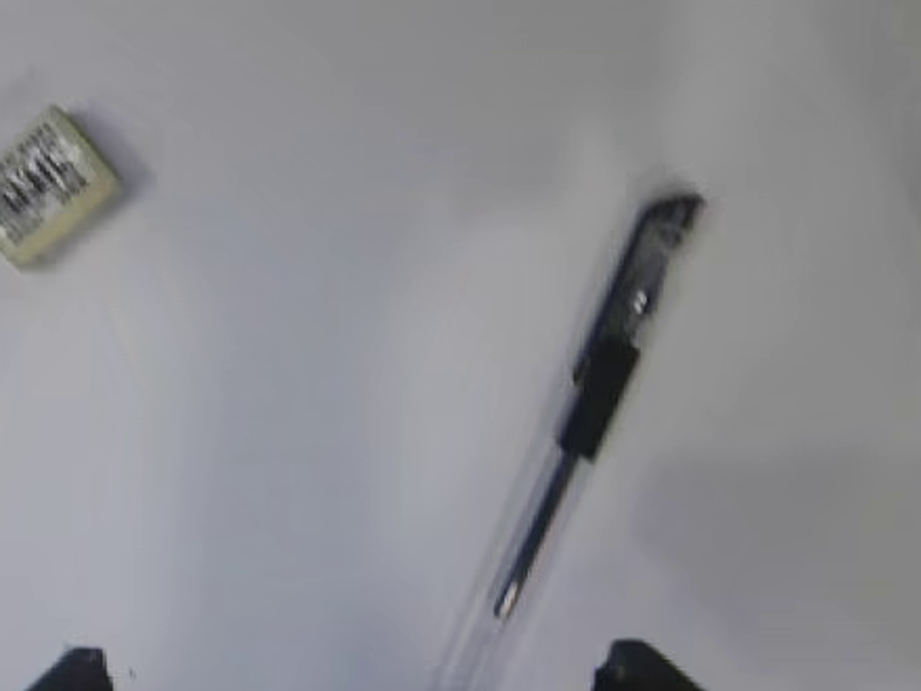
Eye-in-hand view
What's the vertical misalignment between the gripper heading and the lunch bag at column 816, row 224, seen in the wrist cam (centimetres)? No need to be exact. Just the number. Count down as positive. No lunch bag visible
how far away is the eraser from the camera in this shot
Measure in centimetres. No need to be exact. Just the number. 24
